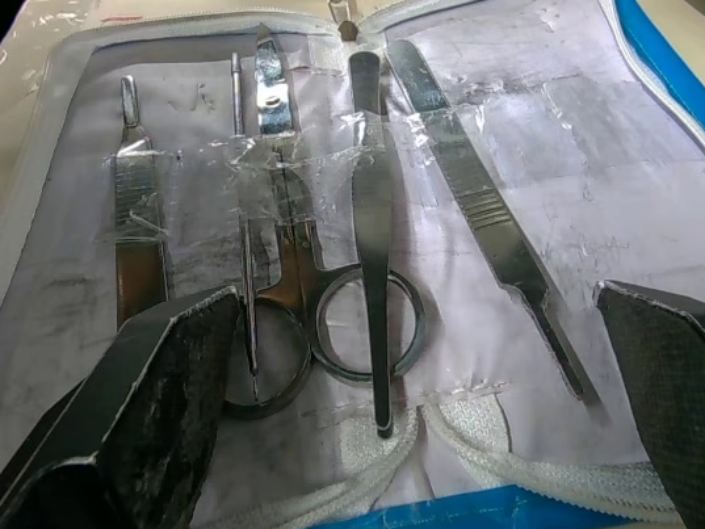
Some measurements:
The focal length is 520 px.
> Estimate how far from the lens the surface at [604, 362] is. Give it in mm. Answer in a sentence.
The range from the camera to the surface at [604, 362] is 92 millimetres.
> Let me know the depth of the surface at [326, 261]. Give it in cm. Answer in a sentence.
The surface at [326, 261] sits 11.0 centimetres from the camera.
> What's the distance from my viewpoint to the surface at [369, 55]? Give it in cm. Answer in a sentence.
The distance from the camera to the surface at [369, 55] is 14.8 centimetres.
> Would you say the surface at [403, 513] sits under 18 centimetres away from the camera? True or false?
True
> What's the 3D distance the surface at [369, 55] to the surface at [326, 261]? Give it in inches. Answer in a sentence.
Measured in 3D, the distance from the surface at [369, 55] to the surface at [326, 261] is 2.8 inches.
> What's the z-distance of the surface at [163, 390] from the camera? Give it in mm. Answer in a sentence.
In camera coordinates, the surface at [163, 390] has a depth of 67 millimetres.
